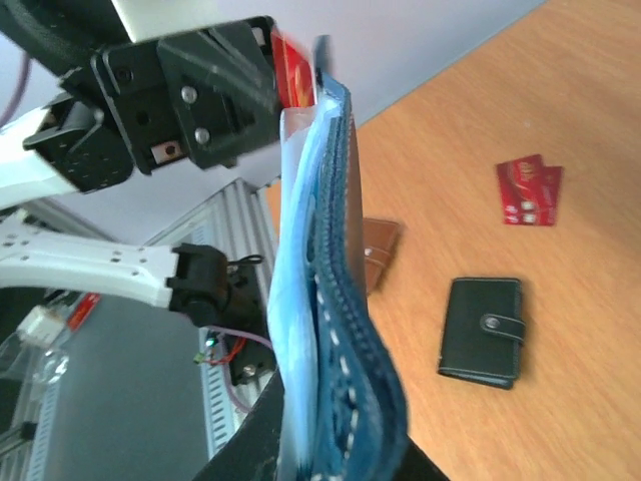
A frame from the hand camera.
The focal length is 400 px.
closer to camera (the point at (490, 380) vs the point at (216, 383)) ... the point at (490, 380)
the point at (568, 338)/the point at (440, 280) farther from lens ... the point at (440, 280)
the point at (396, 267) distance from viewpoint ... 50.7 centimetres
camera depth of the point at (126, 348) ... 68.9 centimetres
